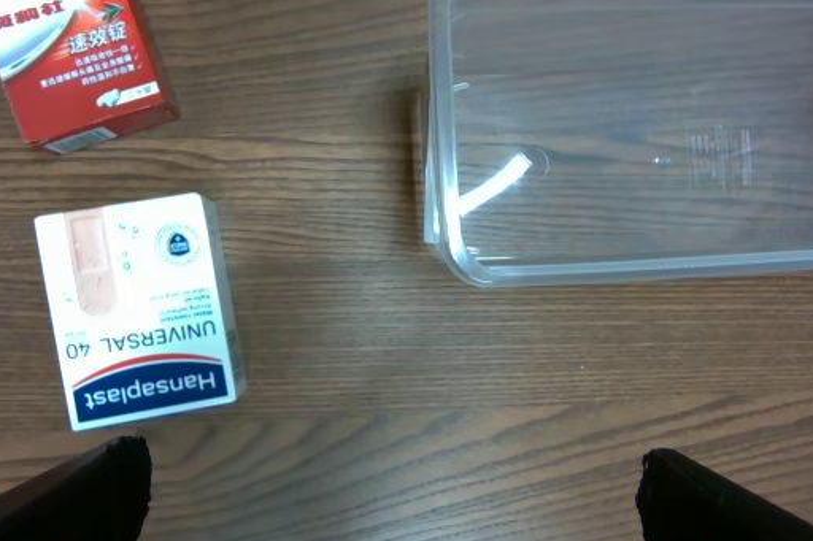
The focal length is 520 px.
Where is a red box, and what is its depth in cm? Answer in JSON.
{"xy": [70, 45], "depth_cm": 25.3}
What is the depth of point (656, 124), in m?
0.316
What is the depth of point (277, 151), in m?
0.292
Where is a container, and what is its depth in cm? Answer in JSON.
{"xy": [650, 156], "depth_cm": 31.6}
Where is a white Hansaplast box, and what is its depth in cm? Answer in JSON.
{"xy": [142, 310], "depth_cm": 25.3}
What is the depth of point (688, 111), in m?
0.318
